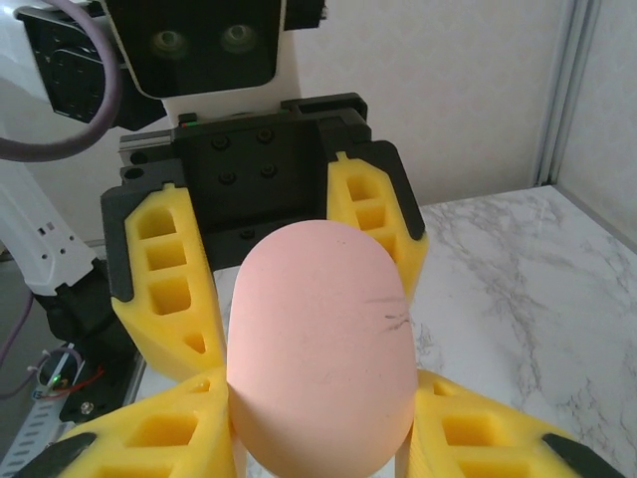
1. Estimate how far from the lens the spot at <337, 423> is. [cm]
7.4 cm
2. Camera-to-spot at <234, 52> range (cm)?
10.8 cm
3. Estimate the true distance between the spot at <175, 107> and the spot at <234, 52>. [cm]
4.6 cm
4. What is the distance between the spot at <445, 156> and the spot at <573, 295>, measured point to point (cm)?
35.3 cm
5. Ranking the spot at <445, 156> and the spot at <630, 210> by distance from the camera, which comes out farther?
the spot at <445, 156>
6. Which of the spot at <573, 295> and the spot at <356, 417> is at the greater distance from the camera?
the spot at <573, 295>
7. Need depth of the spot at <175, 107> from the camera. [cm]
14.3 cm
